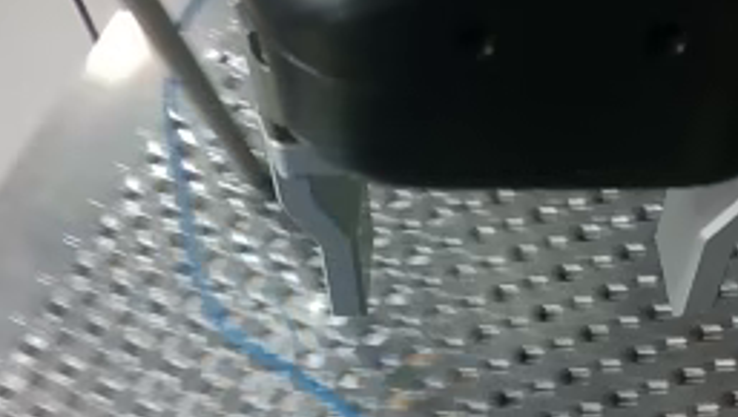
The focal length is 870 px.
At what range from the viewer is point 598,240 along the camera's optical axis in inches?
14.27

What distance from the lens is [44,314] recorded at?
1.284 feet

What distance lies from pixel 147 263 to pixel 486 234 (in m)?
0.149

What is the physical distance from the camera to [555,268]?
360 millimetres

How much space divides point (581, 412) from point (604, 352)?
0.026 metres

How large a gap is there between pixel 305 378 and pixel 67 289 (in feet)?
0.380

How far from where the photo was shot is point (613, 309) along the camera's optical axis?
13.74 inches

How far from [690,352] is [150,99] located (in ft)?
0.892

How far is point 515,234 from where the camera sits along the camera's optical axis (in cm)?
37.0

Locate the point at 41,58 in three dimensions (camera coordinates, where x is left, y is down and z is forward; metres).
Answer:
(0.465, -0.211, 1.321)

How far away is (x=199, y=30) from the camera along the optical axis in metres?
0.444

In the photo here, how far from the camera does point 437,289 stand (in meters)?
0.366

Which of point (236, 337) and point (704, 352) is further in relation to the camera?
point (236, 337)

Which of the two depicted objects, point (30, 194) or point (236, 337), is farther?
point (30, 194)

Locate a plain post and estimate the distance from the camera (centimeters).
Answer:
(170,53), 31.2 centimeters

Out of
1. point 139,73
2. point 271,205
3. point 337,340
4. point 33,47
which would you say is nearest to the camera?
point 337,340

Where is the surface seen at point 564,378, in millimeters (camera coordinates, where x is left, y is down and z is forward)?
(-78, 68, 341)

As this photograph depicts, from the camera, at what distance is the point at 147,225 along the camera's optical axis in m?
0.402
